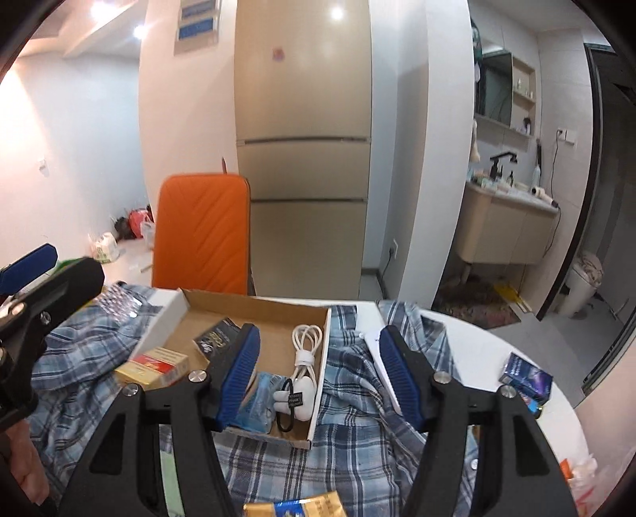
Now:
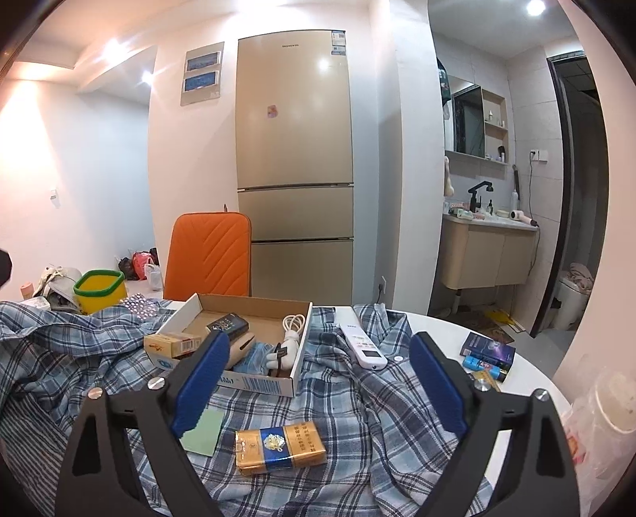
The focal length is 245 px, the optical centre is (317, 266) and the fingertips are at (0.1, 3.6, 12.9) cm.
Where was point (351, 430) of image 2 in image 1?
[379, 493]
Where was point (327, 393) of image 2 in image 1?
[351, 442]
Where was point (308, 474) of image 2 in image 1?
out of view
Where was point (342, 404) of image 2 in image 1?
[369, 459]
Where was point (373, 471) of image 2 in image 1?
out of view
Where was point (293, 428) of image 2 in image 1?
[314, 503]
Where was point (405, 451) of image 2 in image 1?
out of view
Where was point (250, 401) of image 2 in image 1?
[256, 456]
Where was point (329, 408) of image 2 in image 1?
[354, 464]
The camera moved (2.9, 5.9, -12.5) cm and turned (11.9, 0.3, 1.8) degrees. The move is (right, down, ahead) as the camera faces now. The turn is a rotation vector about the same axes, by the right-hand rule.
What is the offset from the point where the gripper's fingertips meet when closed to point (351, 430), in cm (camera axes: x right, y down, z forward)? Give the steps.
In image 1: (379, 493)
Lens distortion: too large to triangulate
Depth: about 23.0 cm
Right of the camera: about 3.9 cm
Down from the camera: about 18.7 cm
From the fingertips = (right, down, depth) - fingertips = (3.9, 18.7, 23.0) - (0.1, 3.6, 12.9) = (3.8, 15.1, 10.1) cm
Is that point where the fingertips would close? no
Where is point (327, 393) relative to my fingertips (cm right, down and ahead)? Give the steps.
In image 1: (351, 442)
Lens distortion: too large to triangulate
Depth: about 29.3 cm
Right of the camera: about 1.3 cm
Down from the camera: about 16.8 cm
From the fingertips = (right, down, depth) - fingertips = (1.3, 16.8, 29.3) - (0.1, 3.6, 12.9) = (1.2, 13.2, 16.4) cm
Is that point where the fingertips would close? no
